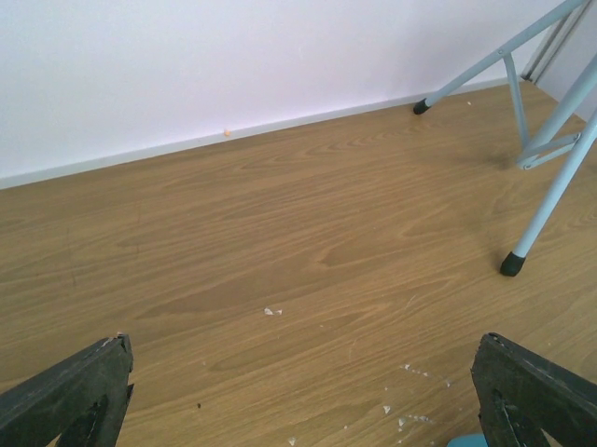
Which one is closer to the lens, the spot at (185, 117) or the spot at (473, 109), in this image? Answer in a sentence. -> Looking at the spot at (185, 117) and the spot at (473, 109), what sits nearer the lens is the spot at (185, 117).
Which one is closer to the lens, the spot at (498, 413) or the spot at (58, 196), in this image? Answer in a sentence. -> Looking at the spot at (498, 413) and the spot at (58, 196), what sits nearer the lens is the spot at (498, 413).
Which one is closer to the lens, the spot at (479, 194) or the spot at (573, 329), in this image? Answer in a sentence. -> Looking at the spot at (479, 194) and the spot at (573, 329), what sits nearer the lens is the spot at (573, 329).
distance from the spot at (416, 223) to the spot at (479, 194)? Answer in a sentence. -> The actual distance between the spot at (416, 223) and the spot at (479, 194) is close to 4.6 inches.
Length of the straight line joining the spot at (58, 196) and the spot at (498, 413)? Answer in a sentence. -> The actual distance between the spot at (58, 196) and the spot at (498, 413) is close to 18.7 inches.
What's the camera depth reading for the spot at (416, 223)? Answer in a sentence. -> From the viewpoint of this photo, the spot at (416, 223) is 17.7 inches away.
